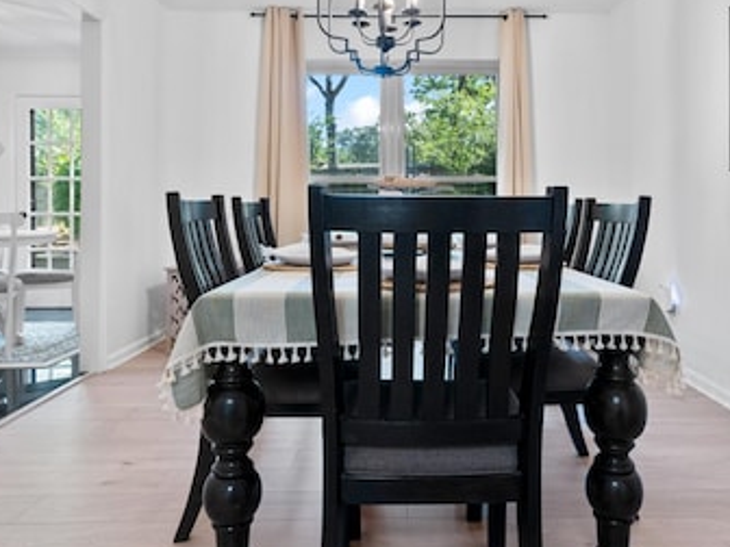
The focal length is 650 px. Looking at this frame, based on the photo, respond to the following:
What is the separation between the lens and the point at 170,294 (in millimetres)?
4390

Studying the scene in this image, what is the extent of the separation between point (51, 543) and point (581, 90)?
4.17m

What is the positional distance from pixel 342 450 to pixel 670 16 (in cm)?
336

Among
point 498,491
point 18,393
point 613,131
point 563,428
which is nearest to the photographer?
point 498,491

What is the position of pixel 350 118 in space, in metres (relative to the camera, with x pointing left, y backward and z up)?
(0.09, -4.89, 1.18)

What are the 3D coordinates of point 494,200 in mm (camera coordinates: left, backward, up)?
(-221, -1078, 124)

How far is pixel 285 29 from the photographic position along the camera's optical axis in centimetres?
451

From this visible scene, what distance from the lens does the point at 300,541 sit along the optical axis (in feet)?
6.03

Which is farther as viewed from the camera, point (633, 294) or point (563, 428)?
point (563, 428)

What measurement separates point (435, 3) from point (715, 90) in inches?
83.6

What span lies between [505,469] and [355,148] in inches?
154

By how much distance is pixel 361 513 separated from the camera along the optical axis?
1957 mm

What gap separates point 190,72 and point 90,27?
1.03 meters

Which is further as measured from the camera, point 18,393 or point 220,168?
point 220,168

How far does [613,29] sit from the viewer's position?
439 centimetres

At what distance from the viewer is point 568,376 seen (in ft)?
5.13

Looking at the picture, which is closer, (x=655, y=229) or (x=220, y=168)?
(x=655, y=229)

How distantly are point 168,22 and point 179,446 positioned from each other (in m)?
3.17

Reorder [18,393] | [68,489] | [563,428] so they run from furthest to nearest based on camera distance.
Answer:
1. [18,393]
2. [563,428]
3. [68,489]

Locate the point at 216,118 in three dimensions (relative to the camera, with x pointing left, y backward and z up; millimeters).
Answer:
(1045, -4711, 1118)

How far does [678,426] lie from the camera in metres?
2.66

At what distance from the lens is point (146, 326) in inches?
171

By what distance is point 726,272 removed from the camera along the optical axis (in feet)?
9.53
